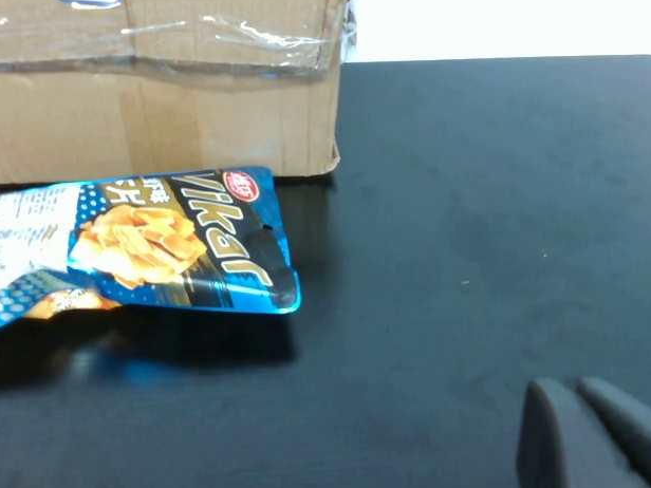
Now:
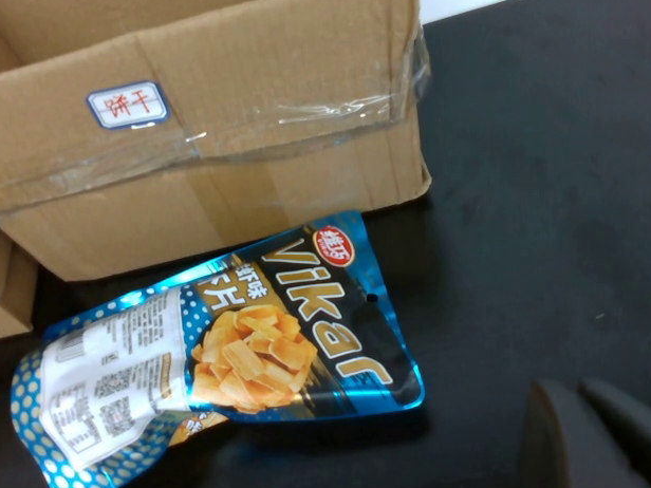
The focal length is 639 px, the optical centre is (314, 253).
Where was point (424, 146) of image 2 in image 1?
[338, 141]
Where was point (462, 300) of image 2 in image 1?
[348, 252]
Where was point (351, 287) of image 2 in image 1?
[250, 215]
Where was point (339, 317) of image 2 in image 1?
[234, 233]
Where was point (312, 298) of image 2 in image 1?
[211, 211]
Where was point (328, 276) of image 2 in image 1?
[230, 201]
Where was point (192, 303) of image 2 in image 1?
[92, 193]
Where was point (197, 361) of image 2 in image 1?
[84, 230]
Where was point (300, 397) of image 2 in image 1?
[181, 279]
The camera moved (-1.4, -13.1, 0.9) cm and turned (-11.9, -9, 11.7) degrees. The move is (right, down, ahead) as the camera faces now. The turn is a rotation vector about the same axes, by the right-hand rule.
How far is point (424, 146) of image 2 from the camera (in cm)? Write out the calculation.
Same point in image 1: (338, 141)
Lens distortion: small
Corrected for the turn = (338, 141) rotated by (11.9, 9, -11.7) degrees = (405, -19)
Shift in y = -19 - 146 = -165 px
Pixels from centre = -19 - 253 = -272 px
Depth = (focal length · move down - pixels from centre · move ahead) / shift = (639 · (-13.1) - (-272) · 0.9) / (-165) = (-8370.9 - (-244.8)) / (-165) = -8126.1 / (-165) = 49.2 cm
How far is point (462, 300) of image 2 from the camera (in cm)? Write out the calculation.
Same point in image 1: (348, 252)
Lens distortion: small
Corrected for the turn = (348, 252) rotated by (11.9, 9, -11.7) degrees = (437, 99)
Shift in y = 99 - 300 = -201 px
Pixels from centre = 99 - 253 = -154 px
Depth = (focal length · move down - pixels from centre · move ahead) / shift = (639 · (-13.1) - (-154) · 0.9) / (-201) = (-8370.9 - (-138.6)) / (-201) = -8232.3 / (-201) = 41.0 cm
